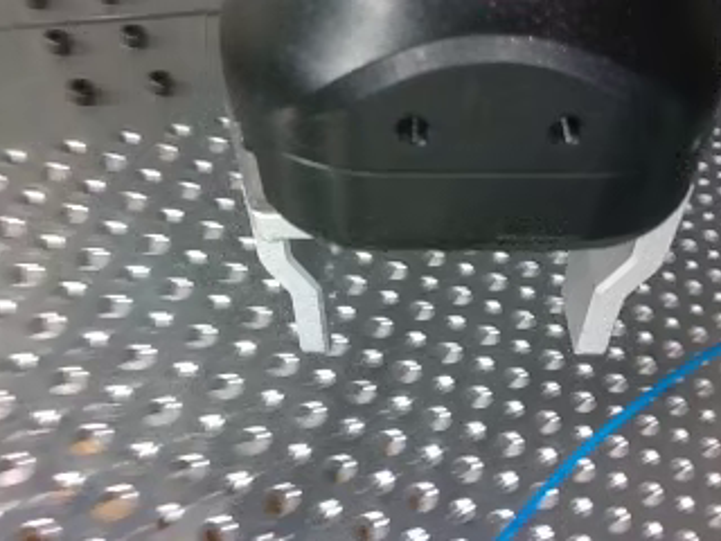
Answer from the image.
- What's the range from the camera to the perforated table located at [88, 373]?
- Roughly 21.0 centimeters from the viewpoint.
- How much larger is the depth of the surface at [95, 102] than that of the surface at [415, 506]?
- The surface at [95, 102] is farther by 6.4 centimeters.
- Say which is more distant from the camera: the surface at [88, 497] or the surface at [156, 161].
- Probably the surface at [156, 161].
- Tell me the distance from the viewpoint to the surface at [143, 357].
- The camera is 21.6 centimeters from the surface at [143, 357].
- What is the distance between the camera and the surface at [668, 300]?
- Close to 31.0 centimeters.
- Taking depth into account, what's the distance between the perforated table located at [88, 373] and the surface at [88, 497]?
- Around 3.8 centimeters, point to point.
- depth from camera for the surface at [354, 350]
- Approximately 24.1 centimeters.
